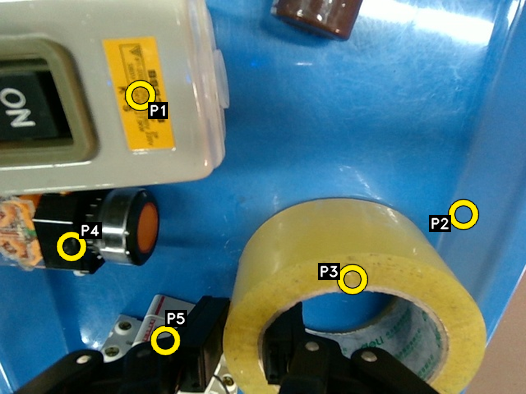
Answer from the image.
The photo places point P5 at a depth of 113 mm.
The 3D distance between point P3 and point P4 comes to 114 mm.
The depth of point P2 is 155 mm.
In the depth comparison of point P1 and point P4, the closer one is point P1.
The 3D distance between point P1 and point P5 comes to 83 mm.
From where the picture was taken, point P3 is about 117 mm away.
